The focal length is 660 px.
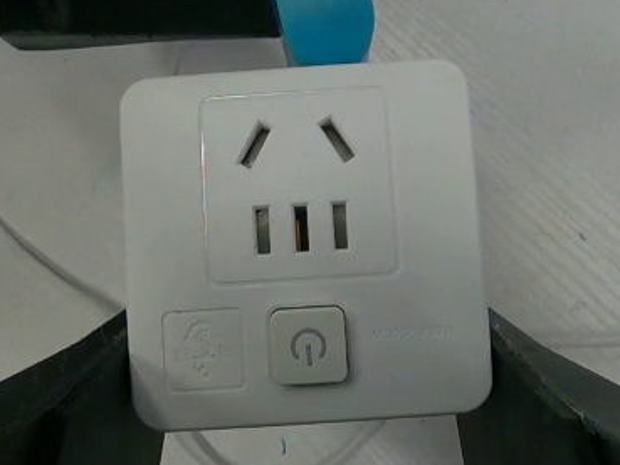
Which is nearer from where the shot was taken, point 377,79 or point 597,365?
point 377,79

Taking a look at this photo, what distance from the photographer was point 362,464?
0.721ft

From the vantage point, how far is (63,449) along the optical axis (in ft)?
0.271

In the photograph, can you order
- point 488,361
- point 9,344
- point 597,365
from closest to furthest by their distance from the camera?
point 488,361 → point 597,365 → point 9,344

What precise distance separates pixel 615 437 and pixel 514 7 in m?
0.183

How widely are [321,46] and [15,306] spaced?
0.664ft

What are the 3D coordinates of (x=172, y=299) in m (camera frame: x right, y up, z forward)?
(-0.022, -0.011, 0.106)

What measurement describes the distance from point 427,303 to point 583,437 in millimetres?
37

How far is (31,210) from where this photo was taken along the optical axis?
0.879ft

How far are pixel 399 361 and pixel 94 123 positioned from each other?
0.198 metres

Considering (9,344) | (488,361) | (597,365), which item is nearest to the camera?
(488,361)

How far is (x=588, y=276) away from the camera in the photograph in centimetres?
20.5

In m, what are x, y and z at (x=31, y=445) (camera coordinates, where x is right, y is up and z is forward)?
(-0.031, -0.024, 0.075)

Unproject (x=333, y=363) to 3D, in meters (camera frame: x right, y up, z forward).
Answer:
(0.004, -0.020, 0.104)

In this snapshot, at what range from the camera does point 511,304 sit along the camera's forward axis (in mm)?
211

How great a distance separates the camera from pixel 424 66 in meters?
0.109

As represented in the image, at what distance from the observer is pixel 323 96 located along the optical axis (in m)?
0.109

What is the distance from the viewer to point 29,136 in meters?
0.272

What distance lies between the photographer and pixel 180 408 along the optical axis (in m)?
0.105

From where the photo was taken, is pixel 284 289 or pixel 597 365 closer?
pixel 284 289

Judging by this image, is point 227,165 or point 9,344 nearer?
point 227,165

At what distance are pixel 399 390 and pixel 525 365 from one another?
0.020 m

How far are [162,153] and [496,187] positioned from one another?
5.41 inches
